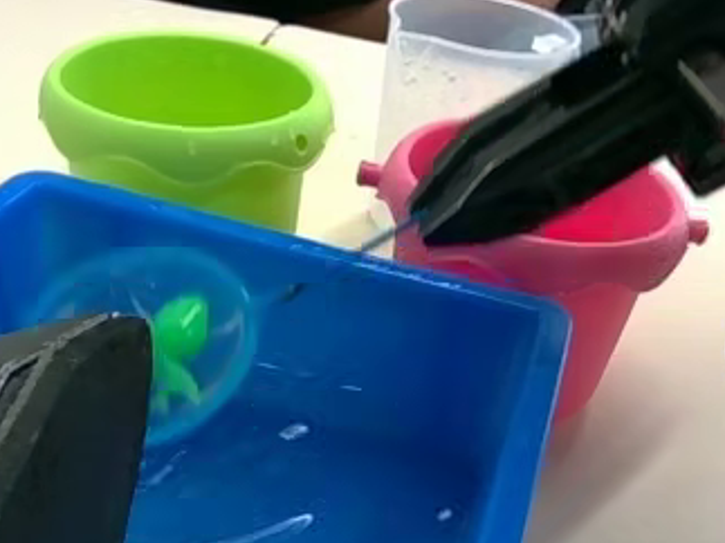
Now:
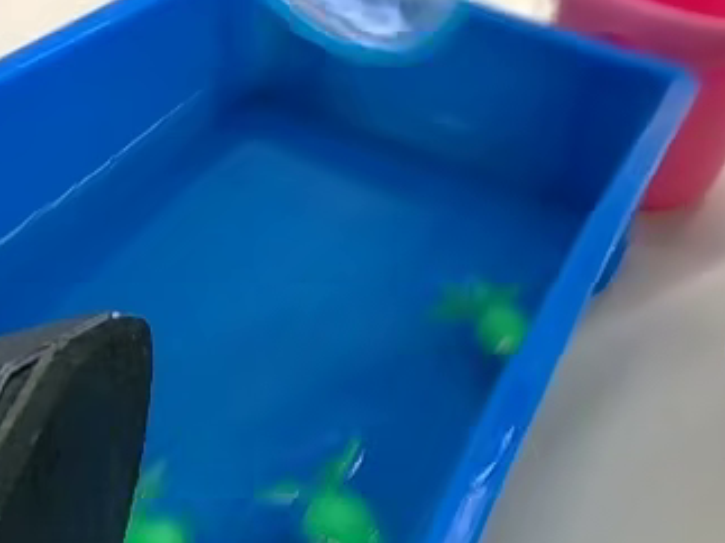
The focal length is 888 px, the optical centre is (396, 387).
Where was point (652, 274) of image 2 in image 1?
[549, 507]
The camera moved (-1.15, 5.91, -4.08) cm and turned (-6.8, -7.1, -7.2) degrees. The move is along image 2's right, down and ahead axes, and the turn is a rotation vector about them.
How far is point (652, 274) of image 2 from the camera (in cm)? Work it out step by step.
In image 1: (549, 507)
Lens distortion: small
With the camera's turn undone = (549, 507) rotated by (6.8, 7.1, 7.2) degrees = (653, 428)
Disparity in y = 428 - 274 = 154 px
Pixels from centre = 428 - 387 = 41 px
Depth = (focal length × move down - pixels from centre × move ahead) / disparity = (888 × 5.91 - 41 × (-4.08)) / 154 = (5248.08 - (-167.28)) / 154 = 5415.36 / 154 = 35.2 cm
